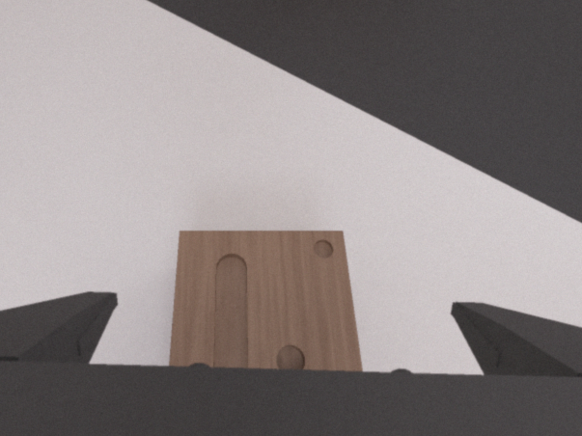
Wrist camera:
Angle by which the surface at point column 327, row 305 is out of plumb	90 degrees
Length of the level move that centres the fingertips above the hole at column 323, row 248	88 mm
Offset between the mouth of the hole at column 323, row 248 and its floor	4 mm
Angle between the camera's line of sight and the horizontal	63 degrees
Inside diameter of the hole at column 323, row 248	15 mm
